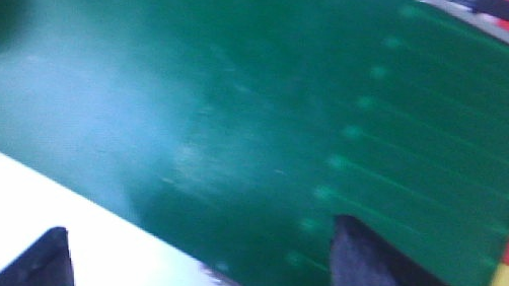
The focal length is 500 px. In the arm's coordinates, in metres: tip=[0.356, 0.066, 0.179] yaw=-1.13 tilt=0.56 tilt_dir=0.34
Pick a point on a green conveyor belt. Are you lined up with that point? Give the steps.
Green conveyor belt: at (195, 69)
Going straight down, the gripper lands at: (194, 245)
Gap right in the picture: about 0.001 m
Gap up in the picture: about 0.075 m
Picture right, in the arm's axes = (cos(yaw), sin(yaw)) = (cos(-1.13), sin(-1.13)) = (0.427, -0.904)
Picture up, in the arm's axes = (-sin(yaw), cos(yaw)) = (0.904, 0.427)
Move = gap right * picture right + gap up * picture up = 0.001 * (0.427, -0.904) + 0.075 * (0.904, 0.427) = (0.068, 0.031) m
Target = tip + move = (0.356, 0.066) + (0.068, 0.031) = (0.424, 0.097) m
Length of the move = sqrt(0.068^2 + 0.031^2) = 0.075 m
Lined up (within 0.02 m)? 0.075 >= 0.02, so no
